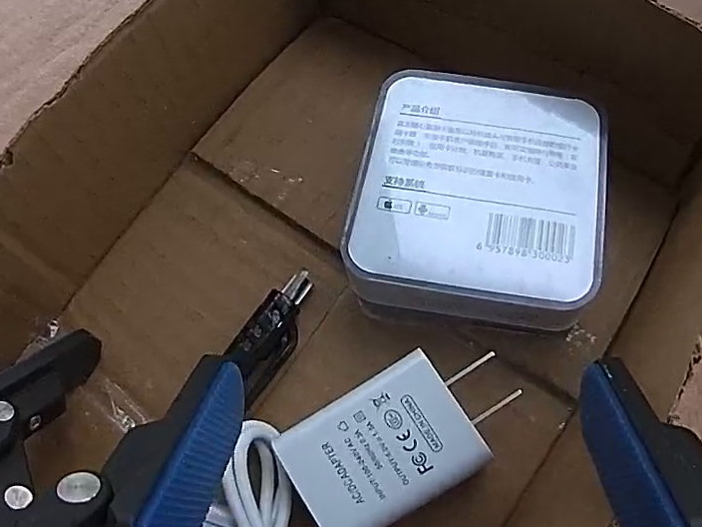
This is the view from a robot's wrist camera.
Q1. the grey tin @ (476,198) broader than 30 mm
A1. yes

Q2. Roughly how far is the cardboard box @ (672,291) from the black pen @ (270,327) in the actual scene? Tell me briefly.
A2. Around 111 mm.

Q3. Can you tell me which is farther away, the white power adapter @ (381,452) or the grey tin @ (476,198)? Answer in a sentence.
A3. The grey tin is further away.

Q4. Who is nearer to the camera, the black pen @ (270,327) or the cardboard box @ (672,291)? Tell me briefly.
A4. The cardboard box, by the look of it.

Q5. Estimate the distance that separates the white power adapter @ (381,452) and the grey tin @ (476,198). Tell me briefly.
A5. Close to 71 mm.

